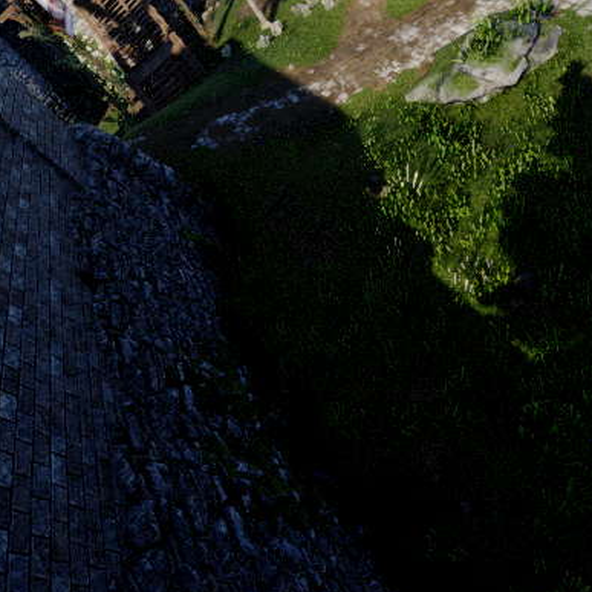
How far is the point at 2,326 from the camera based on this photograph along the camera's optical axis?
5.58 m

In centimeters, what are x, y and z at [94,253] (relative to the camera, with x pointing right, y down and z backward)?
(-356, -72, -885)

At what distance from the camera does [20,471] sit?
4.36 metres

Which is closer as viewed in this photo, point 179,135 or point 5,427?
point 5,427

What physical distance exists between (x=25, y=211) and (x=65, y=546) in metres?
5.67

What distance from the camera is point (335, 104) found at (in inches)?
718

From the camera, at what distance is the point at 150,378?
730 cm

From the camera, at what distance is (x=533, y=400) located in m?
8.01

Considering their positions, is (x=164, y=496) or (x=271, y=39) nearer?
(x=164, y=496)

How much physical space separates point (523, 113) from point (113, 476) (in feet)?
43.6

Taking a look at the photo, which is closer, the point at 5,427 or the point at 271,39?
the point at 5,427

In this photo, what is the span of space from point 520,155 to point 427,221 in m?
2.83

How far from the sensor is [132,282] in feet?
30.0

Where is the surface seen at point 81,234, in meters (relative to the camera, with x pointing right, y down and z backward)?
(-3.89, -1.08, -9.17)

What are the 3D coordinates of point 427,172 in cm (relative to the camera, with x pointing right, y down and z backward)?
(343, -318, -1286)

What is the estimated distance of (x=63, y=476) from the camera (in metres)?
4.72

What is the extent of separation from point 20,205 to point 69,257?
106 cm

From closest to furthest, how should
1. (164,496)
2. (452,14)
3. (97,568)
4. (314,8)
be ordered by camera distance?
(97,568)
(164,496)
(452,14)
(314,8)

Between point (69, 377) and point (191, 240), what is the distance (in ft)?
25.0

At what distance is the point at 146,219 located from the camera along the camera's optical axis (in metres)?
12.0

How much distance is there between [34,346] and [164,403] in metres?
2.01

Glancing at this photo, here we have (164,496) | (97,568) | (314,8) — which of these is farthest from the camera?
(314,8)

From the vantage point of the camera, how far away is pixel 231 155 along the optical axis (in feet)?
57.6
